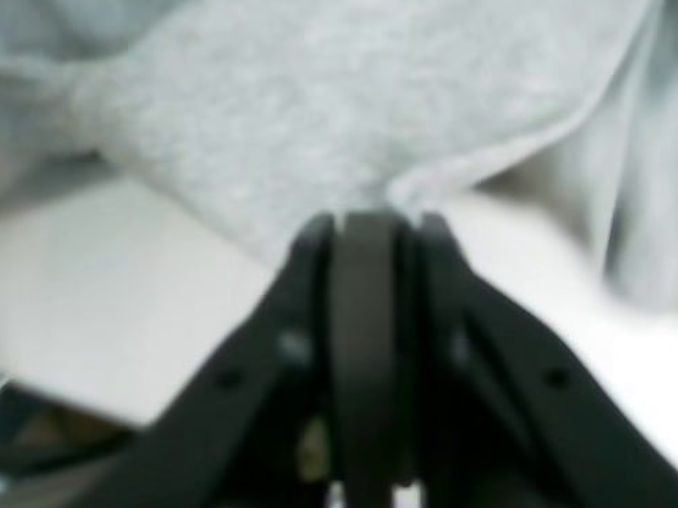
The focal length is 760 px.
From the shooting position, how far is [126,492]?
6.7 cm

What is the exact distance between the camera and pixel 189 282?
291mm

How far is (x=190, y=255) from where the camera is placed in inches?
11.43

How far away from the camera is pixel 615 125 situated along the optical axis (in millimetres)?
183

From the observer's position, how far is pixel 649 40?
178 mm

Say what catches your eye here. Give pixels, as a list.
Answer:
- t-shirt [367,59]

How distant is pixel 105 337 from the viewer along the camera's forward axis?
0.326 m

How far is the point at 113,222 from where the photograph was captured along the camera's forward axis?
31.8 cm

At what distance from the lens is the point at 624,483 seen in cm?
6.5
